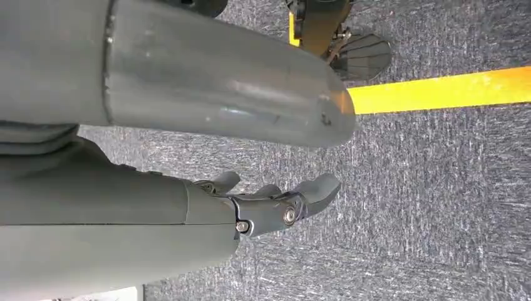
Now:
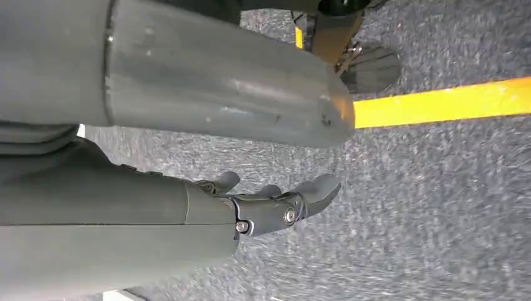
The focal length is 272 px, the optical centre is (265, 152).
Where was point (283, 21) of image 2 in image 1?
[277, 5]
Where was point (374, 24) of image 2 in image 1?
[366, 11]
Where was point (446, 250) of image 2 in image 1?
[426, 233]
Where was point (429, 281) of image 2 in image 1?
[409, 262]
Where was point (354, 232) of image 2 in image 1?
[340, 215]
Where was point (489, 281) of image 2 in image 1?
[464, 262]
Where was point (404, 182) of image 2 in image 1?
[389, 168]
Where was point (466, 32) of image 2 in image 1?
[456, 21]
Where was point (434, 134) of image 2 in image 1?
[420, 122]
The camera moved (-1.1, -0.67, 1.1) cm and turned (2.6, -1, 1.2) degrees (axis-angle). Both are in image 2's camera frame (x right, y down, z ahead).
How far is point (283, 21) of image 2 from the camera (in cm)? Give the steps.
Same point in image 1: (277, 5)
Lens distortion: small
With the camera's turn undone = (277, 5) rotated by (-2.6, 1, -1.2) degrees = (279, 20)
Shift in x = 279 - 283 = -4 px, too small to triangulate
Depth by eye: about 70.9 cm
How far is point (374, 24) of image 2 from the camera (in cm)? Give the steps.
Same point in image 1: (366, 11)
Lens distortion: small
With the camera's turn undone = (366, 11) rotated by (-2.6, 1, -1.2) degrees = (366, 23)
Shift in x = 366 - 374 = -8 px, too small to triangulate
Depth by eye: about 57.9 cm
